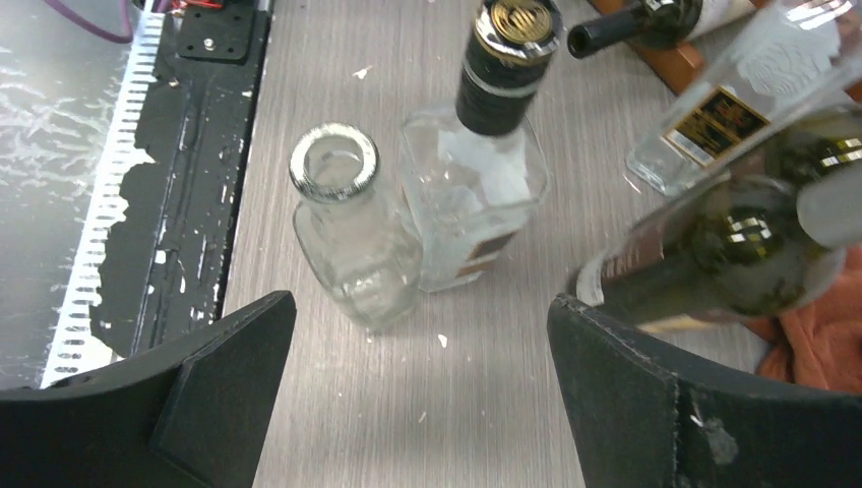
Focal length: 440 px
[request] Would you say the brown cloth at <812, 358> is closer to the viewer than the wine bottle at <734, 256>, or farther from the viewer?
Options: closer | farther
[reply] farther
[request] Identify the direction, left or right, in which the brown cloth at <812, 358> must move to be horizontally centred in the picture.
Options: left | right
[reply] left
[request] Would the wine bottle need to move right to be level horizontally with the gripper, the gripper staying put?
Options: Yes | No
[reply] No
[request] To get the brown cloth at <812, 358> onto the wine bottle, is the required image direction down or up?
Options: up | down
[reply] up
